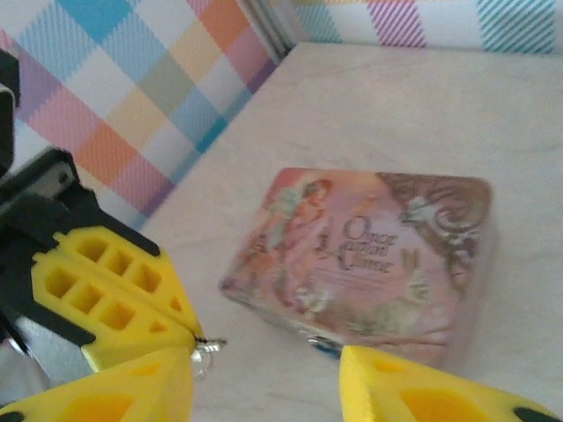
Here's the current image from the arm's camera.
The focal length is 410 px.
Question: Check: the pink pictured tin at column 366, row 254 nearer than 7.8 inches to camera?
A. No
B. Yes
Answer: A

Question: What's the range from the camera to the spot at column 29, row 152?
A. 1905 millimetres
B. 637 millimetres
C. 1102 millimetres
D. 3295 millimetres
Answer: B

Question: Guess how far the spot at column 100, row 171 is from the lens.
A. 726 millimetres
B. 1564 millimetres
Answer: A

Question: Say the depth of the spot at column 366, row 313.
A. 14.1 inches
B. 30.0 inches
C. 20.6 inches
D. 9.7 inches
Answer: A

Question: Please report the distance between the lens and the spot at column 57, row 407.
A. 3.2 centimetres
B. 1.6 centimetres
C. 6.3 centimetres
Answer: C

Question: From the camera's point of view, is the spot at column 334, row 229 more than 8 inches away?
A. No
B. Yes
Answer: B

